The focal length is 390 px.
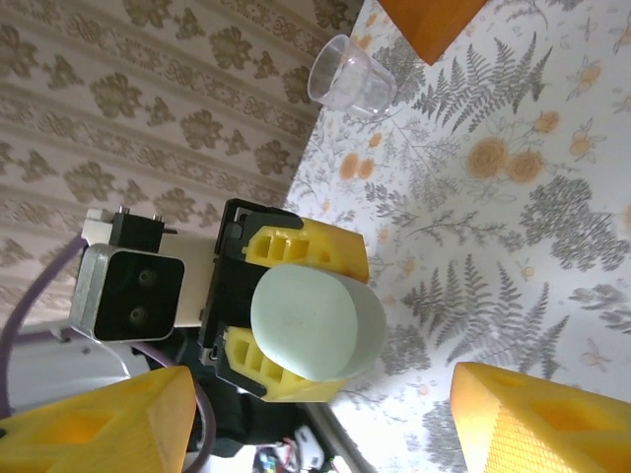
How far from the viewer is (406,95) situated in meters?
0.476

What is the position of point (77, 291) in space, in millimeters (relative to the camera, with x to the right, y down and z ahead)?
(-108, 25, 170)

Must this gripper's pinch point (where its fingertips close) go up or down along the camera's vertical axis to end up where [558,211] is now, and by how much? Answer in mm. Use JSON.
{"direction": "up", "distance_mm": 55}

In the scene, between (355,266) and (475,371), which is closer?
(475,371)

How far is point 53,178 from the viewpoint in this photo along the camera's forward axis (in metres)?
0.579

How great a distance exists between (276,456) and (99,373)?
0.301 m

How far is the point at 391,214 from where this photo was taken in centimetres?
44.8

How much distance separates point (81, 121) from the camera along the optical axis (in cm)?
57.1

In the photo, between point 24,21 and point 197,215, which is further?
point 197,215

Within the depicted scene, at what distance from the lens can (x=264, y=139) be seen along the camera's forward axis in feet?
2.325

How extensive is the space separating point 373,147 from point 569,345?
0.326 meters

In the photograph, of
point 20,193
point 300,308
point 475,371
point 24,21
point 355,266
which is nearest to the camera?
point 475,371

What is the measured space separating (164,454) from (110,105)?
629 millimetres

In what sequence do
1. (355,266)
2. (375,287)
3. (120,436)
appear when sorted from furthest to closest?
(375,287)
(355,266)
(120,436)

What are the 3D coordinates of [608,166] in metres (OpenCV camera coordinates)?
(0.209, -0.050, 0.274)

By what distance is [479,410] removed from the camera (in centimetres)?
7.9

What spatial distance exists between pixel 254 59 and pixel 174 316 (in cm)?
57.7

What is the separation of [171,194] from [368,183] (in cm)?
36.1

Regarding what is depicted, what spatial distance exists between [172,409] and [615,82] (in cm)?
35.7

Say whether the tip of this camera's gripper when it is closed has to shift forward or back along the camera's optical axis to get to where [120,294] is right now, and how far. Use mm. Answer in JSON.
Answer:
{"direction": "forward", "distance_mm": 75}

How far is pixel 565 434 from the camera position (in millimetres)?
60

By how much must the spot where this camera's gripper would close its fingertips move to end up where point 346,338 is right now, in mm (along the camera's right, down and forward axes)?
(9, 0, 41)

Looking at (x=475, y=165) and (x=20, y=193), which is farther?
(x=20, y=193)

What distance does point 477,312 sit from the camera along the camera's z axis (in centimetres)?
33.0

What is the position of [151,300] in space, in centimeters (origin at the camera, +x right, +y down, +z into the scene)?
(-7.8, 3.0, 18.0)

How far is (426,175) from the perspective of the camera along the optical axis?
0.417m

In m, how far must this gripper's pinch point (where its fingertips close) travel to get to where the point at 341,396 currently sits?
0.380
